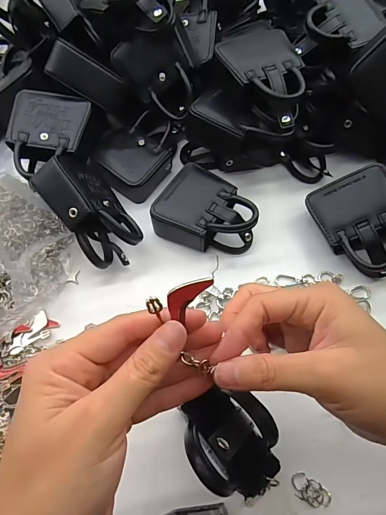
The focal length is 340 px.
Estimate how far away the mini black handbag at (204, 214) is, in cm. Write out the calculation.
Edges: (159, 194), (252, 243)
Physical span ≈ 10.4 cm
Span in pixels = √((252 − 159)² + (243 − 194)²) = 105 px
Depth = focal length × physical span / span in pixels = 340 × 10.4 / 105 = 33.7 cm
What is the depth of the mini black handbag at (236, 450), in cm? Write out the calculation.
Edges: (217, 387), (218, 496)
Physical span ≈ 6.4 cm
Span in pixels = √((218 − 217)² + (496 − 387)²) = 109 px
Depth = focal length × physical span / span in pixels = 340 × 6.4 / 109 = 20.0 cm
